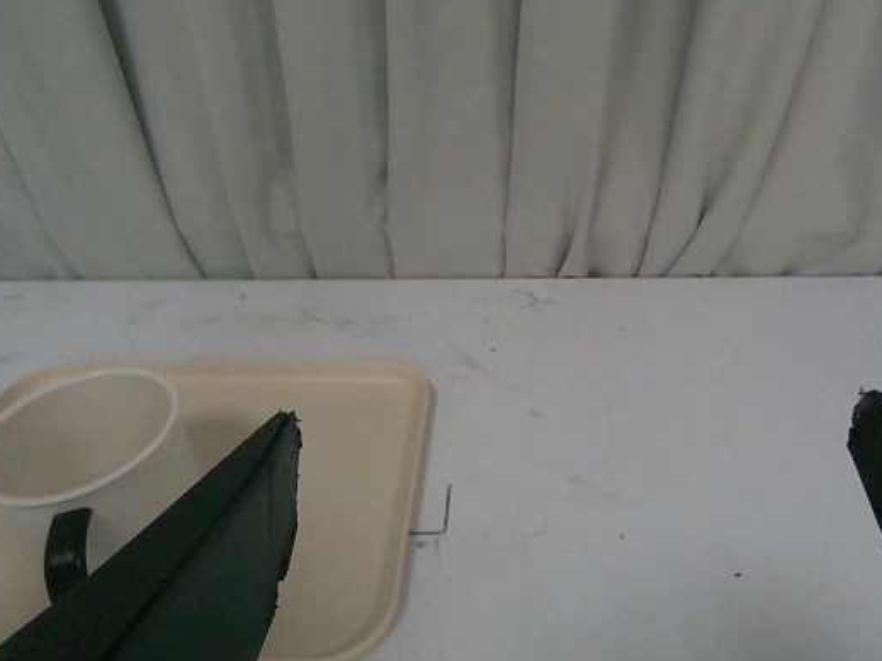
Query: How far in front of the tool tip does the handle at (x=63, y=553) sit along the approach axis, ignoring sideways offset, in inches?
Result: 4.6 inches
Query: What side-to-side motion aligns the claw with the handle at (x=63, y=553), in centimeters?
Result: 20.0 centimeters left
